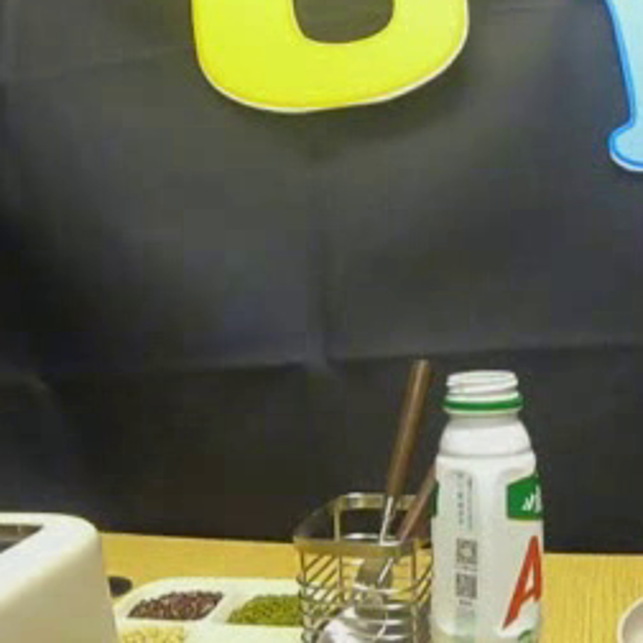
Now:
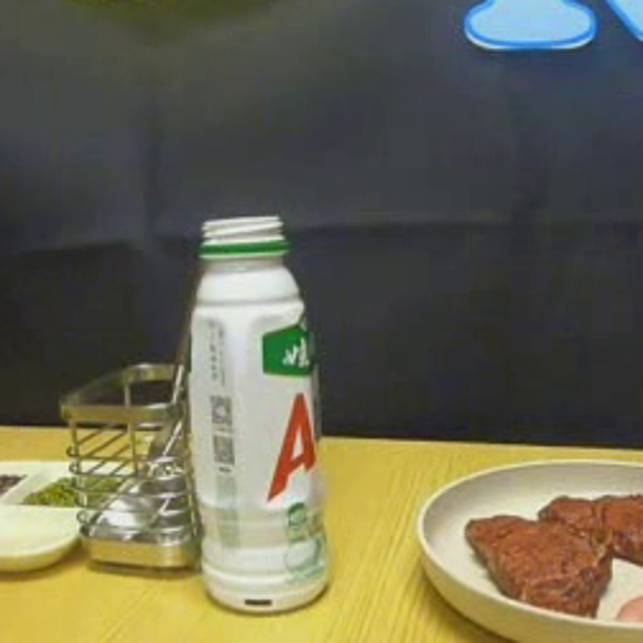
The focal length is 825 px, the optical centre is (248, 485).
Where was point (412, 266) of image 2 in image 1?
[571, 387]
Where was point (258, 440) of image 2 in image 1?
[498, 577]
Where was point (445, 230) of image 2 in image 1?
[601, 349]
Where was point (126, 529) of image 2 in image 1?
out of view
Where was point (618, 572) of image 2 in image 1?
out of view
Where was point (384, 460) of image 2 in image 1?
[564, 576]
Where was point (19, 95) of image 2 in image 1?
[185, 209]
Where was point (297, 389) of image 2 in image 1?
[532, 532]
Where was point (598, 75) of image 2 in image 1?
out of view
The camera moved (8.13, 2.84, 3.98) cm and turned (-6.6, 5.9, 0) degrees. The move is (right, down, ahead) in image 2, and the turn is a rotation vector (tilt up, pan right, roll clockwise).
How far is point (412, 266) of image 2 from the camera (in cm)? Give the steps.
In image 1: (571, 387)
Lens distortion: too large to triangulate
Depth by eye ~ 67.9 cm
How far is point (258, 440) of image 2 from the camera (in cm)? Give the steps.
In image 1: (498, 577)
Lens distortion: too large to triangulate
Depth by eye ~ 37.6 cm
